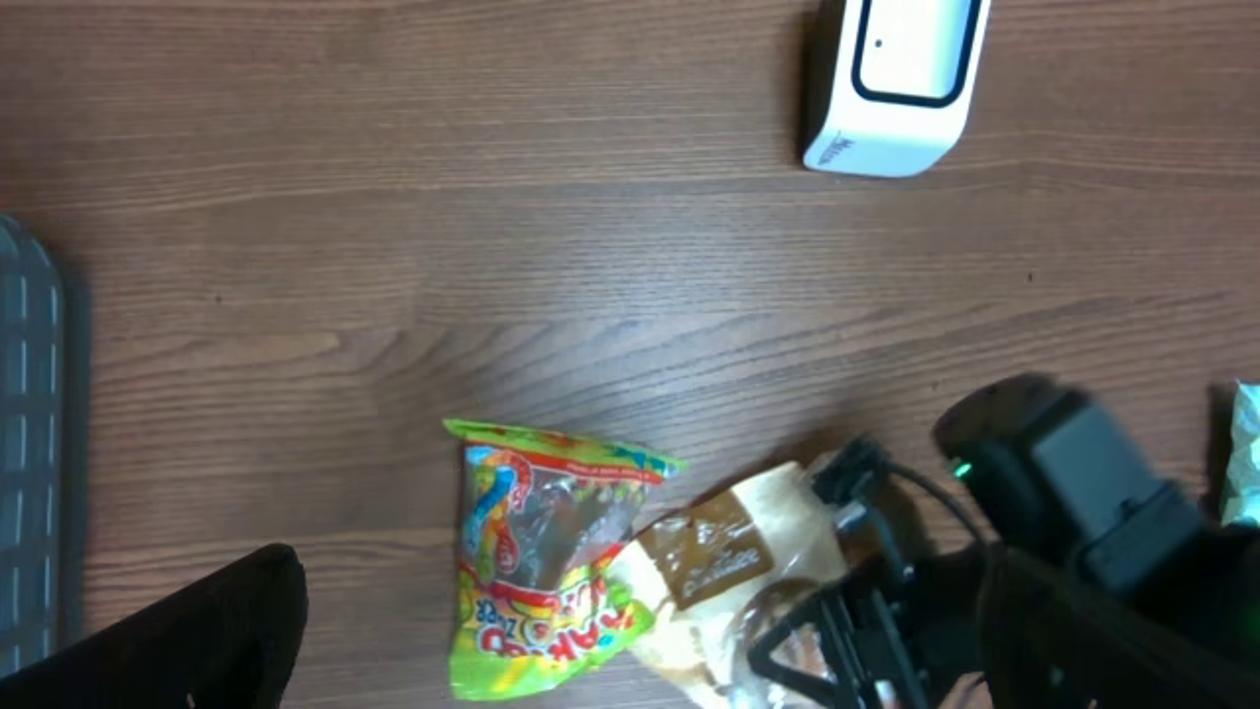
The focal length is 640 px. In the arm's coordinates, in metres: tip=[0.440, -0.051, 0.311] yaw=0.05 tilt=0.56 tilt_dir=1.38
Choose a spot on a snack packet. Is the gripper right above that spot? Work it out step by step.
Snack packet: pixel (558, 485)
Where the gripper would land: (559, 452)
Gap right in the picture ≈ -0.001 m
Gap up in the picture ≈ -0.019 m
Picture right, in the arm's axes = (cos(yaw), sin(yaw)) = (cos(0.05), sin(0.05)) = (0.999, 0.050)
Picture up, in the arm's axes = (-sin(yaw), cos(yaw)) = (-0.050, 0.999)
Move = gap right × picture right + gap up × picture up = -0.001 × (0.999, 0.050) + (-0.019) × (-0.050, 0.999) = (0.000, -0.019) m
Target = tip + move = (0.440, -0.051) + (0.000, -0.019) = (0.440, -0.070) m
Length of the move = √(0.000² + (-0.019)²) = 0.019 m
Lined up (within 0.02 m)? 0.019 < 0.02, so yes
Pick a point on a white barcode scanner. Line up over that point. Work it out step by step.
White barcode scanner: pixel (894, 48)
Where the gripper would land: (559, 452)
Gap right in the picture ≈ 0.191 m
Gap up in the picture ≈ 0.240 m
Picture right, in the arm's axes = (cos(yaw), sin(yaw)) = (cos(0.05), sin(0.05)) = (0.999, 0.050)
Picture up, in the arm's axes = (-sin(yaw), cos(yaw)) = (-0.050, 0.999)
Move = gap right × picture right + gap up × picture up = 0.191 × (0.999, 0.050) + 0.240 × (-0.050, 0.999) = (0.179, 0.249) m
Target = tip + move = (0.440, -0.051) + (0.179, 0.249) = (0.619, 0.198) m
Length of the move = √(0.179² + 0.249²) = 0.307 m
Lined up already (within 0.02 m)? 0.307 ≥ 0.02, so no
